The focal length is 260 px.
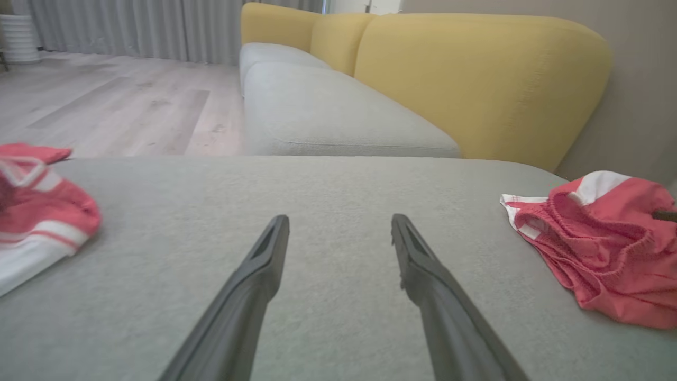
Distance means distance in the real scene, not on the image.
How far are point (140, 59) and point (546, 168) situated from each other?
12.033 feet

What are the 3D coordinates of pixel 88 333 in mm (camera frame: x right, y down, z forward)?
(-143, 76, 140)

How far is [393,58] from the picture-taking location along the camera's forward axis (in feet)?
3.67

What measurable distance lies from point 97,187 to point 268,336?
0.24 m

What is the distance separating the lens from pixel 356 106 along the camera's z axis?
739 millimetres

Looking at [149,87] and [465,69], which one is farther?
[149,87]

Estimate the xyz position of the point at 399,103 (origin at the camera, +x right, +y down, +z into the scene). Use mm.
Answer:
(231, -373, 978)

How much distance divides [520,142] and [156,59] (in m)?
3.66

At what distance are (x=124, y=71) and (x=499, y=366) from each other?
10.222 ft

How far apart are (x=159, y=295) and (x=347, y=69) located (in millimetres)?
1683

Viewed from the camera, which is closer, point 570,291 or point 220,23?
point 570,291

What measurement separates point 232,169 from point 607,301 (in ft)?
1.31

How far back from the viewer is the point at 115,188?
0.832 feet

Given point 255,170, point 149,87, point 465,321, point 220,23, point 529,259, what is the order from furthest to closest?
point 220,23
point 149,87
point 255,170
point 529,259
point 465,321

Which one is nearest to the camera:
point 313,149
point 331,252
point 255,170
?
point 331,252

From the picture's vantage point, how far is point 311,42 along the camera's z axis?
7.937 ft

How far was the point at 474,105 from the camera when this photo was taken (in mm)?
725

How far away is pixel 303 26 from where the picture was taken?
236.0cm

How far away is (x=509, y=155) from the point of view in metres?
0.69

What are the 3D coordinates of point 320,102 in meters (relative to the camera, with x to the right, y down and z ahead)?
(-0.050, -0.276, 0.717)

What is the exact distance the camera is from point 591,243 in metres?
0.23

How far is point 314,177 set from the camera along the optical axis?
331 millimetres

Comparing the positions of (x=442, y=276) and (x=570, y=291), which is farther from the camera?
(x=570, y=291)
